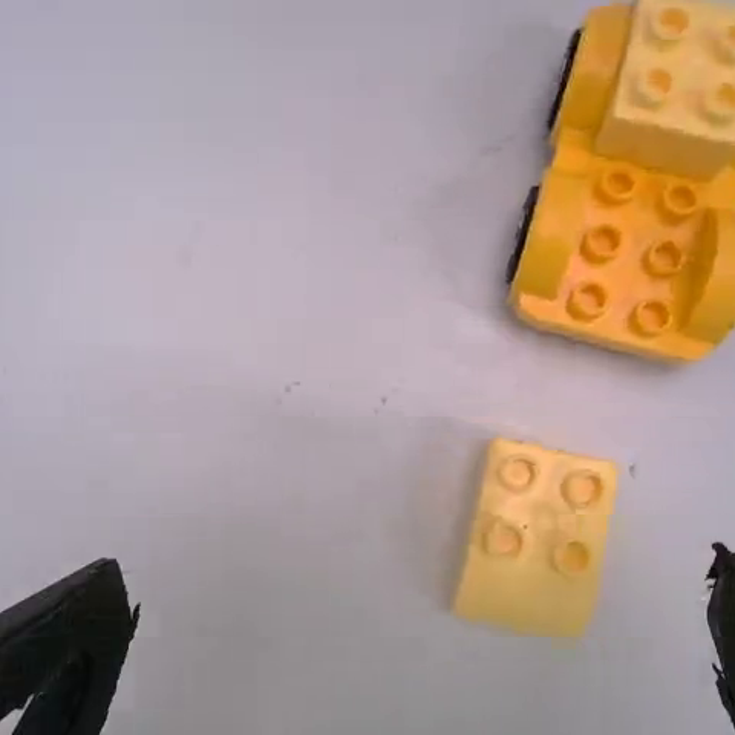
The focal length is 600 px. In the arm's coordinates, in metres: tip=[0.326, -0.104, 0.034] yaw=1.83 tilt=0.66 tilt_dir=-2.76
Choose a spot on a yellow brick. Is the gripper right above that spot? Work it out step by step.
Yellow brick: at (539, 536)
Going straight down, the gripper lands at: (445, 550)
Error right in the image: about 0.024 m
Error up in the image: about 0.004 m
Image right, in the arm's axes = (cos(yaw), sin(yaw)) = (cos(1.83), sin(1.83)) = (-0.256, 0.967)
Image up, in the arm's axes = (-sin(yaw), cos(yaw)) = (-0.967, -0.256)
Move = error right * image right + error up * image up = 0.024 * (-0.256, 0.967) + 0.004 * (-0.967, -0.256) = (-0.010, 0.022) m
Target = tip + move = (0.326, -0.104) + (-0.010, 0.022) = (0.316, -0.082) m
Distance to move = sqrt((-0.010)^2 + 0.022^2) = 0.024 m
Lined up (within 0.02 m)? 0.024 >= 0.02, so no
